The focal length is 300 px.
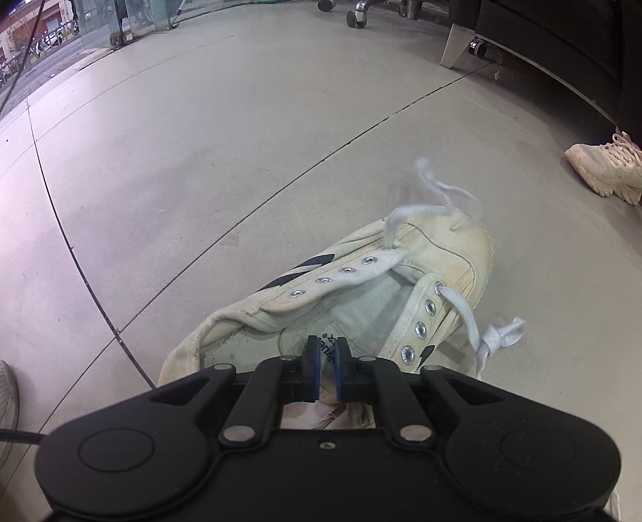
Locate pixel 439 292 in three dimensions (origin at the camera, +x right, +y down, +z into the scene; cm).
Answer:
(5.8, 0.7, 14.5)

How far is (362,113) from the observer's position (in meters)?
0.34

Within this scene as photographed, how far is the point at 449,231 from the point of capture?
0.583ft

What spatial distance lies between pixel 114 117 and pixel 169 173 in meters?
0.26

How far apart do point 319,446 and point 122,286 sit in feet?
0.71

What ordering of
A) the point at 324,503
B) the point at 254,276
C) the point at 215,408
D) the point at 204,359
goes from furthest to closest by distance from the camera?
the point at 254,276, the point at 204,359, the point at 215,408, the point at 324,503

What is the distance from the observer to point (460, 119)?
36.8 centimetres

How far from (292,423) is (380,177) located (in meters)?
0.23

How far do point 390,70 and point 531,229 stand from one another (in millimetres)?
404

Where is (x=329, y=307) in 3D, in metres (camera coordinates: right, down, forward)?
(0.001, 0.015, 0.152)

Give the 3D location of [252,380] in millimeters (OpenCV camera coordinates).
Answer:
(-21, 30, 81)

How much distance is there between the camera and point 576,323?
8.07 inches

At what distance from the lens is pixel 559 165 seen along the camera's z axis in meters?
0.34

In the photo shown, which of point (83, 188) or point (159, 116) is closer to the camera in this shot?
point (83, 188)

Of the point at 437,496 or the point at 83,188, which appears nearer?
the point at 437,496

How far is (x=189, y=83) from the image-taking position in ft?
1.31

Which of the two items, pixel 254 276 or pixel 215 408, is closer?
pixel 215 408

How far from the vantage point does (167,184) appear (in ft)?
0.84

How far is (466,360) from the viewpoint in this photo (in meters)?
0.18

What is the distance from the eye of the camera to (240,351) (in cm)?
14.0

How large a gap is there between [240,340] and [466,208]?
0.24m

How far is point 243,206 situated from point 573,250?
1.152 ft

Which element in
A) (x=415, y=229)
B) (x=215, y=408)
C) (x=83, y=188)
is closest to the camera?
(x=215, y=408)
